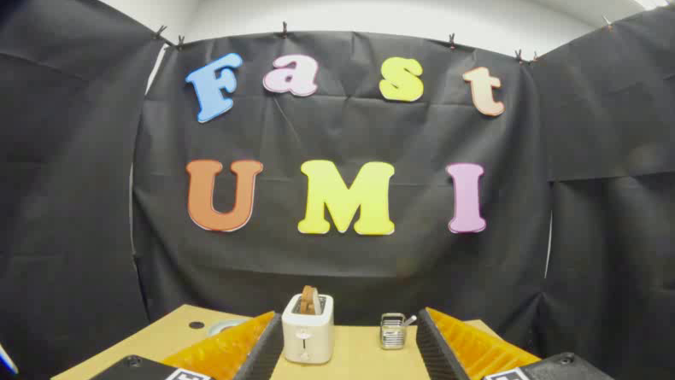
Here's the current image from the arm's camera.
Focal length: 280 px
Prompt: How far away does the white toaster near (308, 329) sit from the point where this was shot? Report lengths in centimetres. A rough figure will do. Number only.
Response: 57

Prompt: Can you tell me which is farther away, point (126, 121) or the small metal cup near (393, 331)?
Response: point (126, 121)

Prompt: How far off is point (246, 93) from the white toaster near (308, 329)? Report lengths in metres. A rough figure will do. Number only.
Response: 1.07

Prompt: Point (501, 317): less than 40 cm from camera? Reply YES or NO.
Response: NO

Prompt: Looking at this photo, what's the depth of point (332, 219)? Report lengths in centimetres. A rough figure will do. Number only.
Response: 100

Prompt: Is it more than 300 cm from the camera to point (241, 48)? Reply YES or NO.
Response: NO

